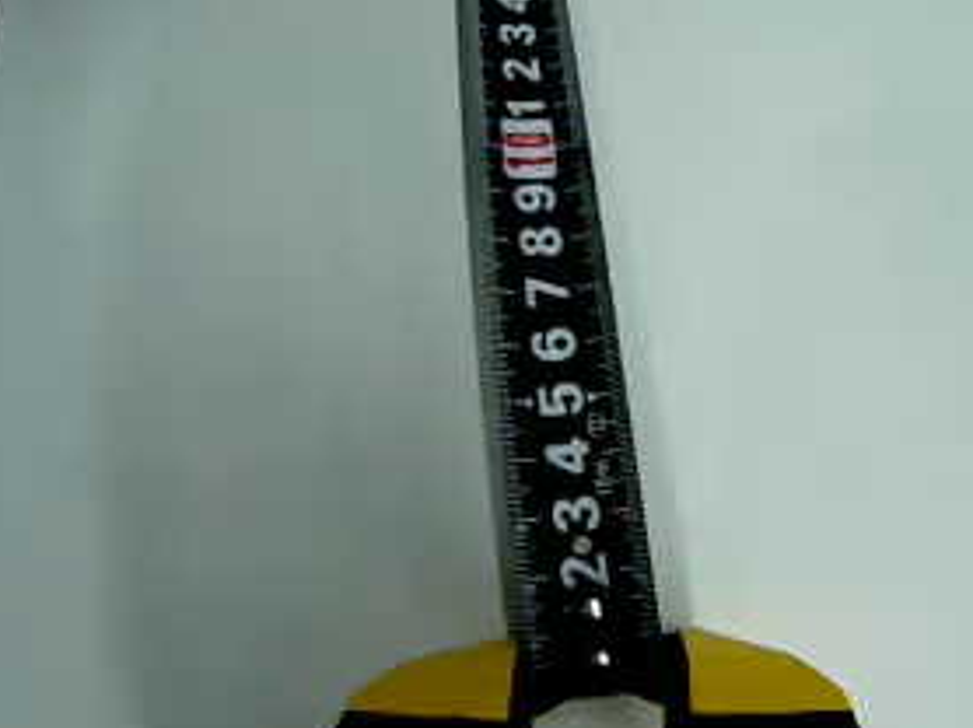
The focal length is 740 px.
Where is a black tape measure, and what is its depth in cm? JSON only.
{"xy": [572, 519], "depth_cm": 11.4}
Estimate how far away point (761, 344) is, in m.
0.142
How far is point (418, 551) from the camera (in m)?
0.132
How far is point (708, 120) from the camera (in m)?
0.158
